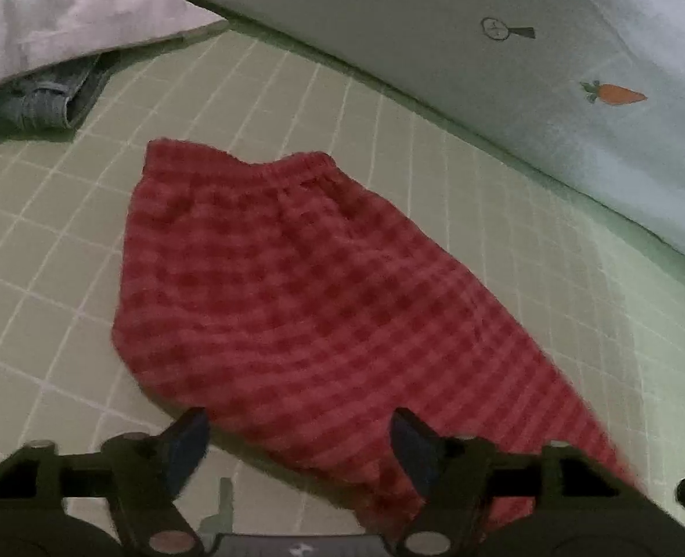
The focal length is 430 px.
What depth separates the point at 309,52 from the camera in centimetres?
44.1

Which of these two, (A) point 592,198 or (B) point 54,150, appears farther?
(A) point 592,198

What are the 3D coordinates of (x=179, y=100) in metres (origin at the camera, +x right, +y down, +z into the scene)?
(-0.135, -0.153, 0.328)

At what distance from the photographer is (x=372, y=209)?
11.19 inches

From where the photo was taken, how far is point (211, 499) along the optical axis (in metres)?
0.183

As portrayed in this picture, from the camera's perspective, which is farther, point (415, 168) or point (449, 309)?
point (415, 168)

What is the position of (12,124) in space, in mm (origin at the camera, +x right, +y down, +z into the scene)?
(-243, -122, 239)

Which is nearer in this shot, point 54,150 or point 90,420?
point 90,420

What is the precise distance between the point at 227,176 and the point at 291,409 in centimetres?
14.3

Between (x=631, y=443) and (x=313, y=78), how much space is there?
46.9 centimetres

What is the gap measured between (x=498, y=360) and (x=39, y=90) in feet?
1.281

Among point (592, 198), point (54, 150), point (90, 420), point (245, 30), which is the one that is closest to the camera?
point (90, 420)

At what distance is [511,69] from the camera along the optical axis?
37.6 centimetres

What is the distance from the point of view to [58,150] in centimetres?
25.8

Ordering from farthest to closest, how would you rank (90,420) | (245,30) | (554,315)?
(245,30), (554,315), (90,420)

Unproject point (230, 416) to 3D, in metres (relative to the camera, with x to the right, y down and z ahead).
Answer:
(-0.051, 0.063, 0.186)

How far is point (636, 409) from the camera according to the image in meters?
0.335

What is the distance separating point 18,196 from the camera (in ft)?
0.746

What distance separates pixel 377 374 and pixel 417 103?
0.344 m

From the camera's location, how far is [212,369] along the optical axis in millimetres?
187

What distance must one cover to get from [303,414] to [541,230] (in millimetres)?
335

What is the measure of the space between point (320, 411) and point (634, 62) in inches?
16.55

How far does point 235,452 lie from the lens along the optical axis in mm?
200
